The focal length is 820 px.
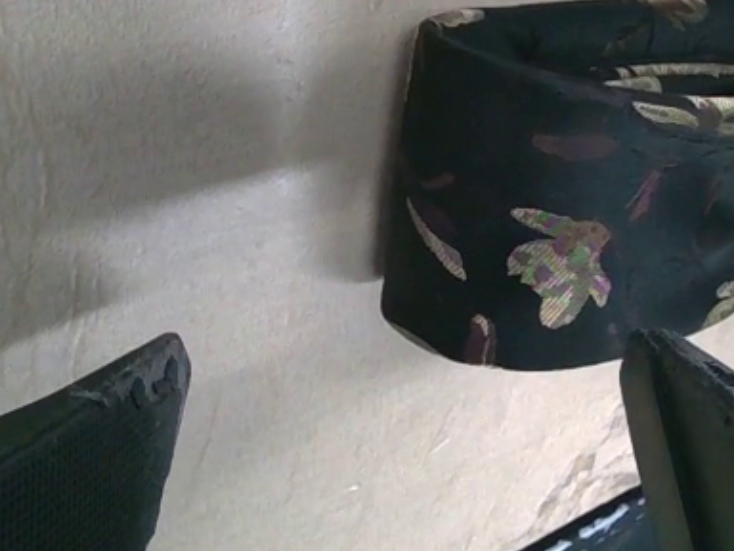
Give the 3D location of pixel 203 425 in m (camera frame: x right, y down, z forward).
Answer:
(-0.036, 0.033, 0.193)

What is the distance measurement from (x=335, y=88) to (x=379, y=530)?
134 millimetres

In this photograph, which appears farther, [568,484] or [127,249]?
[568,484]

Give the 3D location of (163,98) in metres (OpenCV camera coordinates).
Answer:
(-0.037, -0.033, 0.154)

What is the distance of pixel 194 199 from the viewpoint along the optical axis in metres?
0.167

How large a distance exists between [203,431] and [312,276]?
0.042 metres

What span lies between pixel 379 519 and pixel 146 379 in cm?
12.7

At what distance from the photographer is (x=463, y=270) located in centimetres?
16.3

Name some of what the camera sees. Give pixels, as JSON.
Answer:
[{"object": "dark tie", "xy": [578, 205]}]

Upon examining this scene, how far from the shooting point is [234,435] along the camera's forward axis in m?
0.199

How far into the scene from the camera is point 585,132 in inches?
5.78

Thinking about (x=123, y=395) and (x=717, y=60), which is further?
(x=717, y=60)

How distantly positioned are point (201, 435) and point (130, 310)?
0.126 feet

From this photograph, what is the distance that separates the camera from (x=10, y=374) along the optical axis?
16.4 cm

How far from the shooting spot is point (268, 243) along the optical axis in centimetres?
18.0

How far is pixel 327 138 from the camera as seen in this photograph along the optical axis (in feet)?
0.578

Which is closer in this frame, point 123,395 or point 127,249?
point 123,395

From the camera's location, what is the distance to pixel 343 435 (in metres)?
0.218
